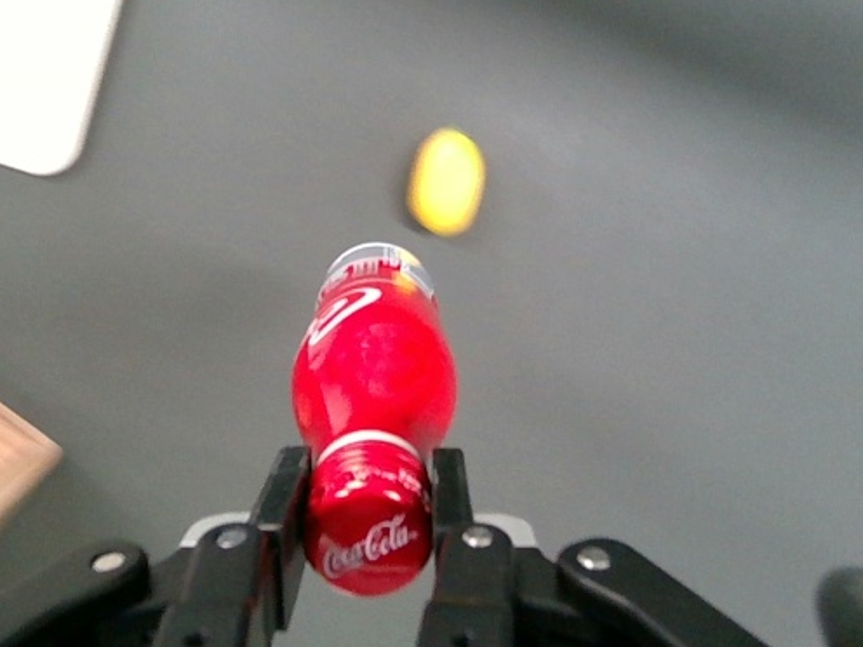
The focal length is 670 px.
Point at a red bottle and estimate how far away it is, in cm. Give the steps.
Location: (374, 367)
Endpoints: (296, 419), (451, 419)
Size in the image = 451 − 296 = 155 px
Physical size ≈ 4.1 cm
Depth = focal length × physical size / size in the image = 670 × 4.1 / 155 = 17.7 cm
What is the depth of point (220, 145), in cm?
56.3
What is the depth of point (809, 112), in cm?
60.2
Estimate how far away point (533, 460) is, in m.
0.616
